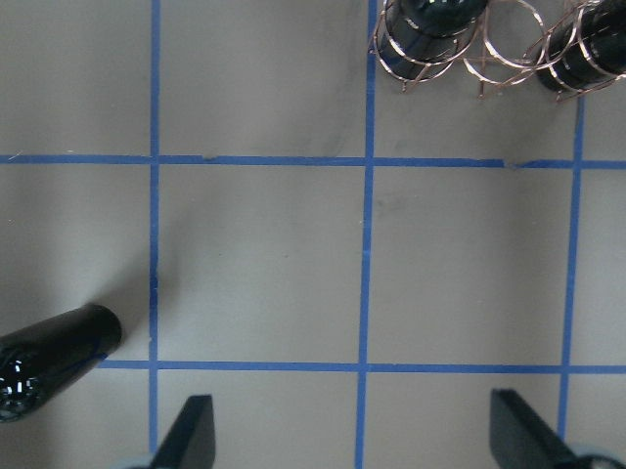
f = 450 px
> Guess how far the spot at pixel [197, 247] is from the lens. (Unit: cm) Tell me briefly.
Approximately 53cm.
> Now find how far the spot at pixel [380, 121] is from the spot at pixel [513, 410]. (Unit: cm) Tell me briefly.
Looks like 43cm.
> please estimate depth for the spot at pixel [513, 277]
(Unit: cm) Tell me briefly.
53cm or so.
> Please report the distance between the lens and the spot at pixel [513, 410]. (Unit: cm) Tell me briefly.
Estimated at 13cm.
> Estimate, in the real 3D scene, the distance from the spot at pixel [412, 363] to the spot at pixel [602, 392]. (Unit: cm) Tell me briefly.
Roughly 23cm.
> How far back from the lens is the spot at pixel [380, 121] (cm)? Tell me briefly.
About 52cm.
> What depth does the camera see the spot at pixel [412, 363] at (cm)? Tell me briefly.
I'd estimate 54cm.
